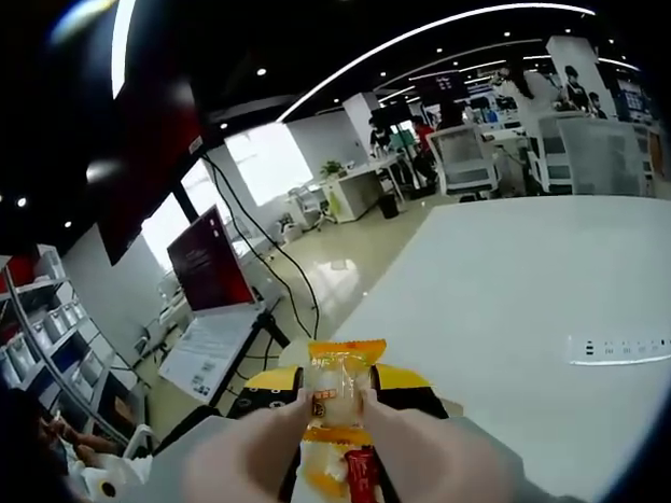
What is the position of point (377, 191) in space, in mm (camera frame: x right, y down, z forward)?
(776, -1124, 4083)

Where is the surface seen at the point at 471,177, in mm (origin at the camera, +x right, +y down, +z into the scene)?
(1106, -620, 1559)

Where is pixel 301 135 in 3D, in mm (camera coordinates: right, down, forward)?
(-832, -2816, 4956)

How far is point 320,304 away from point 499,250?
5.837 feet

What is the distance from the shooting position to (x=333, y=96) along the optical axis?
4718mm

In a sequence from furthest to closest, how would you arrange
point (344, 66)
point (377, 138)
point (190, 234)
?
point (377, 138) > point (344, 66) > point (190, 234)

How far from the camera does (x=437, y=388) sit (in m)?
0.259

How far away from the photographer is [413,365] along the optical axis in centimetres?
31.6

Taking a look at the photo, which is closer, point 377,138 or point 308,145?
point 377,138

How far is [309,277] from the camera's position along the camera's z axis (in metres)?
2.683

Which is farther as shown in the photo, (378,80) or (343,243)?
(378,80)

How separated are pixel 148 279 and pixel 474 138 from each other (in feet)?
15.655

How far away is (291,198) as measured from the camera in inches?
174.20

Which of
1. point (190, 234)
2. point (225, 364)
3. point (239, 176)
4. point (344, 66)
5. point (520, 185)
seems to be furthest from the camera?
point (239, 176)

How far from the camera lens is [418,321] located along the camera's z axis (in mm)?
395

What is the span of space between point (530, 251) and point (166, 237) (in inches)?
176.30

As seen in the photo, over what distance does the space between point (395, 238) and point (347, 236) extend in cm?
91.4

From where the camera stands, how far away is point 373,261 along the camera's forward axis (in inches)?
93.42

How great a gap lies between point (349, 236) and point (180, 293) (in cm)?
234.9

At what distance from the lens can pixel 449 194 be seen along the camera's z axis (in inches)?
68.36

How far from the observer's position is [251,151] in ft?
14.291

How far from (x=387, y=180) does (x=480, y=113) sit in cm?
321.4

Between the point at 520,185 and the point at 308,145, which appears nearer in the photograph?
the point at 520,185
